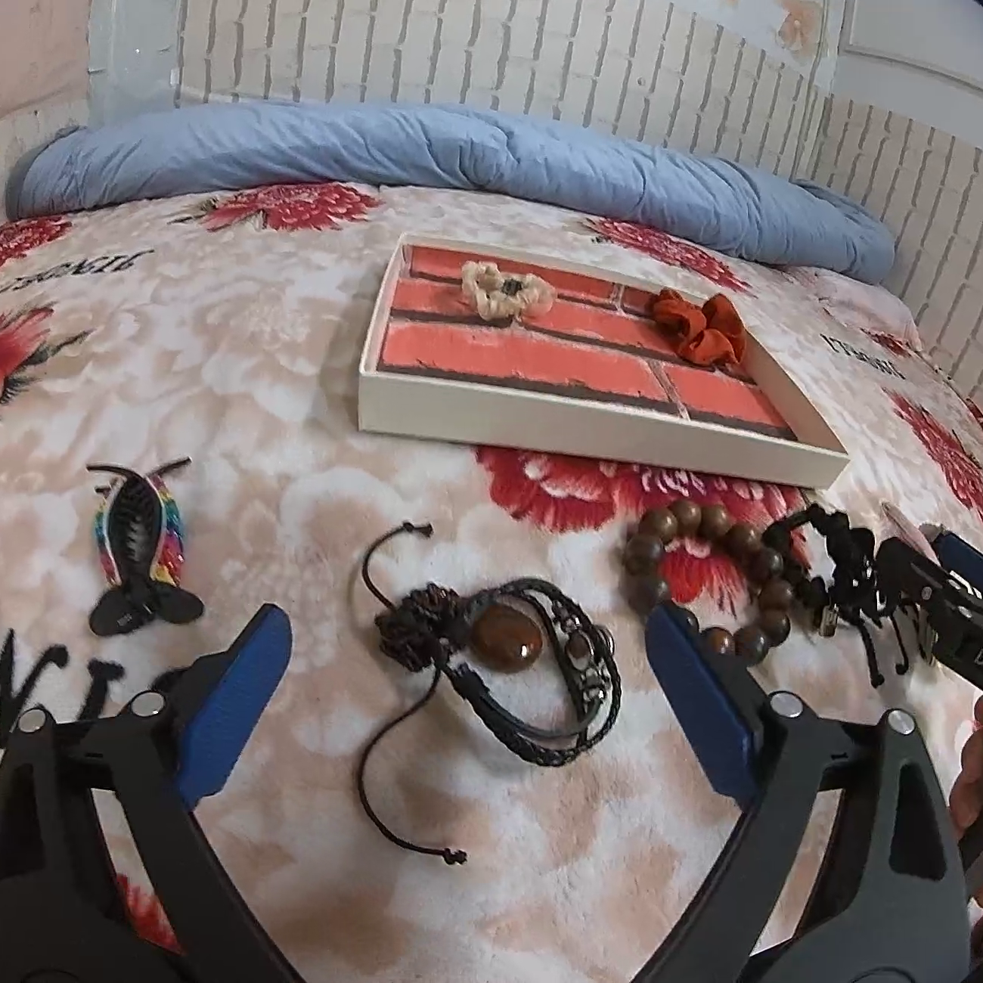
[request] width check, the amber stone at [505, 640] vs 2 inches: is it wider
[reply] nope
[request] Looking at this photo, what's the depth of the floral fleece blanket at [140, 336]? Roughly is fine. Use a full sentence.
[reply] The z-distance from the camera to the floral fleece blanket is 11 inches.
